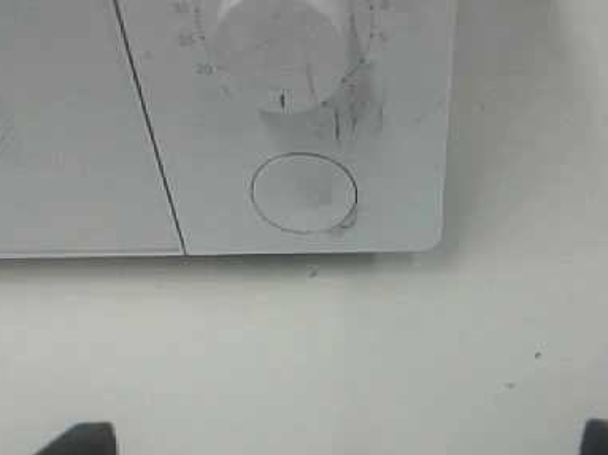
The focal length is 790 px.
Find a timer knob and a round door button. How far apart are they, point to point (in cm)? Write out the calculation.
Timer knob: pixel (283, 30), depth ≈ 20.5 cm
Round door button: pixel (304, 192), depth ≈ 26.2 cm
Gap across the image ≈ 3.6 cm
Depth gap = 26.2 − 20.5 = 5.7 cm
Straight-line distance = √(gap across the image² + depth gap²) = √(3.6² + 5.7²) = 6.7 cm
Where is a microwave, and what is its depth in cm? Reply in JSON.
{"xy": [61, 89], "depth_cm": 23.9}
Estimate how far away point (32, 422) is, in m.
0.26
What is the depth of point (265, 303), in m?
0.29
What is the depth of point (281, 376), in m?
0.27
